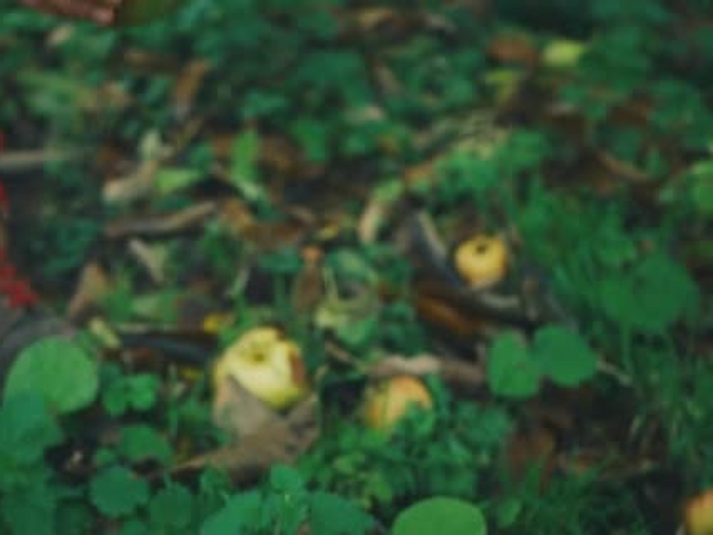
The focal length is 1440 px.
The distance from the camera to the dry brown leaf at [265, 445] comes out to 110 cm.
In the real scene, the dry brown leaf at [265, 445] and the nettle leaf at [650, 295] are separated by 35 cm, point to point.
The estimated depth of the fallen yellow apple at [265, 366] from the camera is 115 cm.
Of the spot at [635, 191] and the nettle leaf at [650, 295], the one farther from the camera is the spot at [635, 191].
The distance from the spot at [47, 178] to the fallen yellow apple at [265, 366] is 43 cm.
